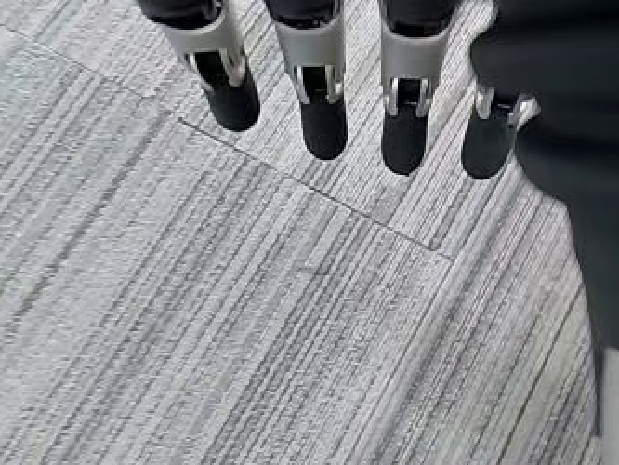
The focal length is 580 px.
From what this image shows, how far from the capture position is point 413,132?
17.5 centimetres

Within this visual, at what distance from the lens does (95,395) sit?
52.6 cm

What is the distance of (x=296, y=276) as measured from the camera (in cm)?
55.3

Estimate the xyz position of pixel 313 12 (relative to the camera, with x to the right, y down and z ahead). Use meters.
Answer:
(0.001, -0.042, 0.120)

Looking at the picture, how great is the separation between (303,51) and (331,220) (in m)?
0.432

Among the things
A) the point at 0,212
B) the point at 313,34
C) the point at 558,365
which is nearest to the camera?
the point at 313,34

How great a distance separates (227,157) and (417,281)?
0.227 metres

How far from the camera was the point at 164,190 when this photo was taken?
596 mm

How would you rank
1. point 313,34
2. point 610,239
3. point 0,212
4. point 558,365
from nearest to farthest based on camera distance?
point 610,239 < point 313,34 < point 558,365 < point 0,212

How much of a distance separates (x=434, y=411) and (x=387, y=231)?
0.179 metres

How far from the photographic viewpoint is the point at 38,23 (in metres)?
0.681

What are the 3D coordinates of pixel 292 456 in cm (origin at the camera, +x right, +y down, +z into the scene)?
(-1.6, 19.7, 49.0)

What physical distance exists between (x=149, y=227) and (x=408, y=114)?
0.454m

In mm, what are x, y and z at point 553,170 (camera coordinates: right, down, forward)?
(26, -7, 62)

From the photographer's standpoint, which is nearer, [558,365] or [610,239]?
[610,239]

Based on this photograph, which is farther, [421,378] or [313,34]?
[421,378]

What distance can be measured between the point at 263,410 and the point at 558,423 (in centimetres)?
26.4

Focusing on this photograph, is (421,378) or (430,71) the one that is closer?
(430,71)

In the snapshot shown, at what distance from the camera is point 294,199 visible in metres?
0.583

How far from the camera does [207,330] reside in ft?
1.767

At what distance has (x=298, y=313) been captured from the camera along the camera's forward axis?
53.9 centimetres

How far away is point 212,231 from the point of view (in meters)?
0.575

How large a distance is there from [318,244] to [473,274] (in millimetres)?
151
